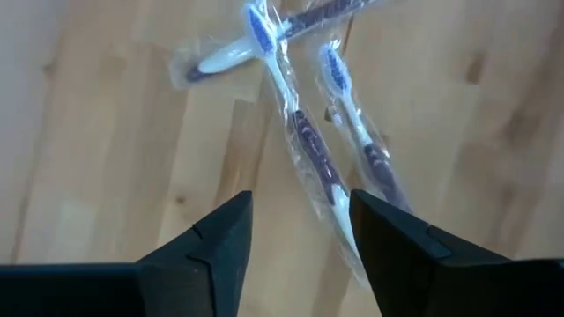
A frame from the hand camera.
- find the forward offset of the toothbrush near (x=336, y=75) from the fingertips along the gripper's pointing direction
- 86mm
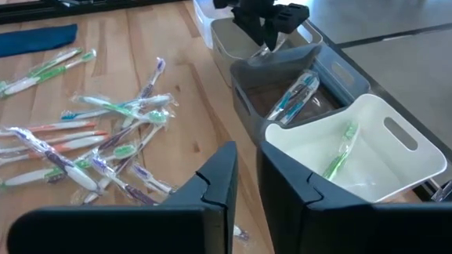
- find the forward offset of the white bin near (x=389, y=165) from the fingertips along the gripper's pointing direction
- 233mm
